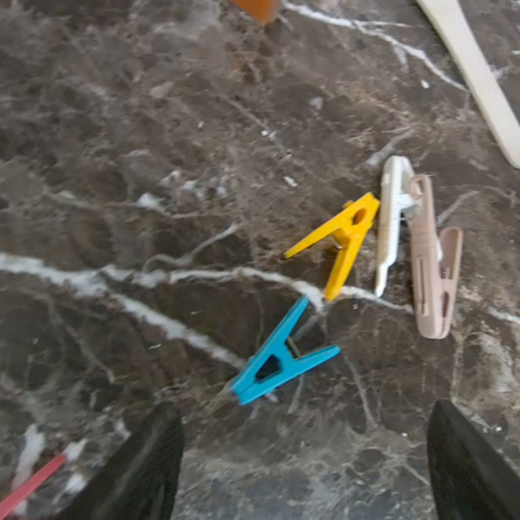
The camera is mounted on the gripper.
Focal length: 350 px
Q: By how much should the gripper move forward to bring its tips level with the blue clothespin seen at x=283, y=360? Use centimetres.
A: 4.9 cm
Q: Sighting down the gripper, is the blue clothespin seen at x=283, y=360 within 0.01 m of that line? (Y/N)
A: N
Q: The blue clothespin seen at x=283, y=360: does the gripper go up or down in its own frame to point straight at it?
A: down
